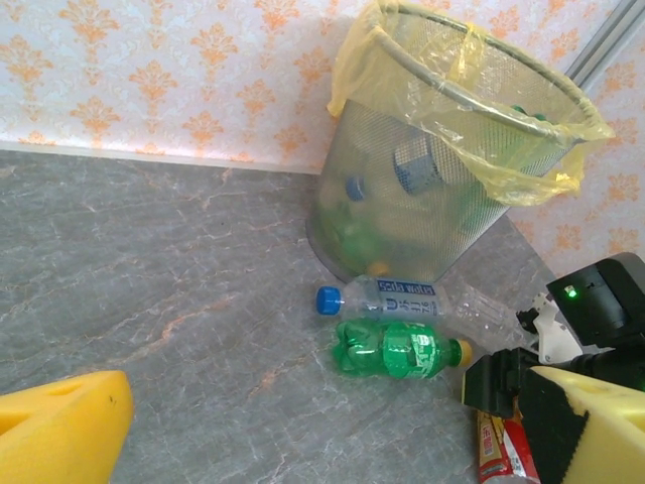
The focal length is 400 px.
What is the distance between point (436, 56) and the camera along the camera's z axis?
1.694ft

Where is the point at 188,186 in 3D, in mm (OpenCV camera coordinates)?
(-180, -80, 555)

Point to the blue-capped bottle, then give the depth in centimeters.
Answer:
(398,300), 45.3 centimeters

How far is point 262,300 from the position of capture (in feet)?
1.519

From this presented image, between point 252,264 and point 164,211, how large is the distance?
0.134 m

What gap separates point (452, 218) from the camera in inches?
16.56

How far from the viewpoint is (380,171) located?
1.345ft

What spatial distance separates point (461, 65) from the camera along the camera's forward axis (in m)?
0.516

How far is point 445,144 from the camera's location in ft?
1.116

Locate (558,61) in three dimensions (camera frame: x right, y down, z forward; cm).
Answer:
(42.9, -32.4, 69.8)

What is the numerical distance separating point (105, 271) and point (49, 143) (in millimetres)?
247

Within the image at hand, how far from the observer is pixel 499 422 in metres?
0.401

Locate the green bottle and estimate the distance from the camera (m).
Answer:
(392, 351), 0.407 m

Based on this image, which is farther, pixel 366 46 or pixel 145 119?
pixel 145 119

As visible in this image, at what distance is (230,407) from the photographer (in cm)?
37.0

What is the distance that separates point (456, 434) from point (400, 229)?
0.754ft

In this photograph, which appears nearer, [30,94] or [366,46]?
[366,46]

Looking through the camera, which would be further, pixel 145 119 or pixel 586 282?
pixel 145 119

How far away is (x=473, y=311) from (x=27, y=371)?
1.529 feet
